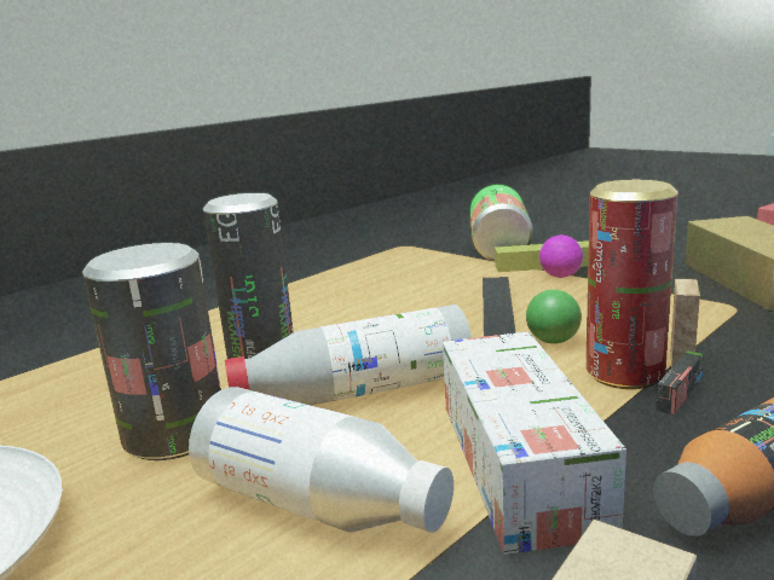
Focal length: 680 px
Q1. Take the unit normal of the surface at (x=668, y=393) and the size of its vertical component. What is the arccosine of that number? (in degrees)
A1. 90

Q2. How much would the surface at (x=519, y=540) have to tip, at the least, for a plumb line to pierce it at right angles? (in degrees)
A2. 90

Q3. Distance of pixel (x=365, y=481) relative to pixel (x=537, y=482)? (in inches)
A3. 3.1

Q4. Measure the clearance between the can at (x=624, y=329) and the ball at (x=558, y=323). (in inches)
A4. 1.0

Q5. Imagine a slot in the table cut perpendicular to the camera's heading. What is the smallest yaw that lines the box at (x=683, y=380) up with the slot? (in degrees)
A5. 51

